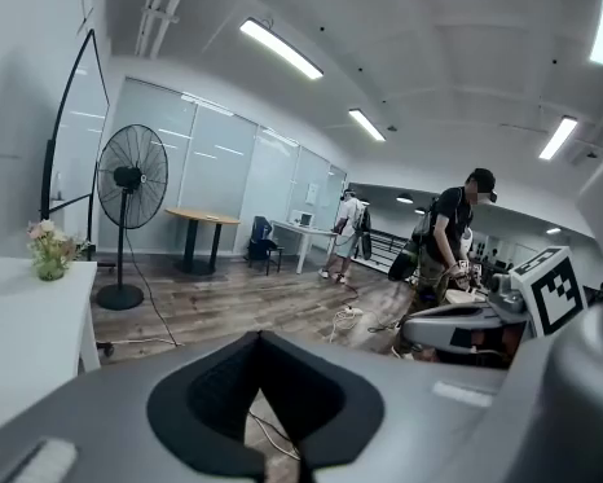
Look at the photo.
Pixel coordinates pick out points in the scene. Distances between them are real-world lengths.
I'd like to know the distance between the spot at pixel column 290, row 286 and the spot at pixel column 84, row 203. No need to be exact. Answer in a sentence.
The distance from the spot at pixel column 290, row 286 to the spot at pixel column 84, row 203 is 3.0 m.
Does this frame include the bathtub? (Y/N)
N.
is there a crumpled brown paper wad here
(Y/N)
N.
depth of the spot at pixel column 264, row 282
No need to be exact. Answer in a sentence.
Relative to the camera, the spot at pixel column 264, row 282 sits at a depth of 2.6 m.
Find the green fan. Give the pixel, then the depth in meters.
I can't spot any green fan.
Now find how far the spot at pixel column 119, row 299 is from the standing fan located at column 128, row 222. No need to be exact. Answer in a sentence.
The actual distance between the standing fan located at column 128, row 222 and the spot at pixel column 119, row 299 is close to 0.7 m.
